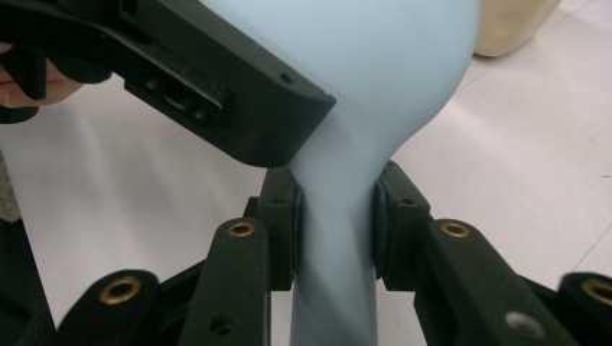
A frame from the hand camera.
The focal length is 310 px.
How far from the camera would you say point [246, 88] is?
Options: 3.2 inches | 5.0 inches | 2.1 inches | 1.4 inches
2.1 inches

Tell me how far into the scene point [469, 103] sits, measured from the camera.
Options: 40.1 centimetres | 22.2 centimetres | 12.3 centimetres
22.2 centimetres

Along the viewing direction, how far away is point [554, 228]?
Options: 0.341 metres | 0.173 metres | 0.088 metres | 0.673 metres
0.173 metres

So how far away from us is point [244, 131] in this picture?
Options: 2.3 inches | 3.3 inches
2.3 inches

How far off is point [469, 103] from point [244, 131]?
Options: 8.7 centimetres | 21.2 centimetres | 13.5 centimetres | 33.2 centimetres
21.2 centimetres

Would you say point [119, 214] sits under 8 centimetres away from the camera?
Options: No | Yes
No

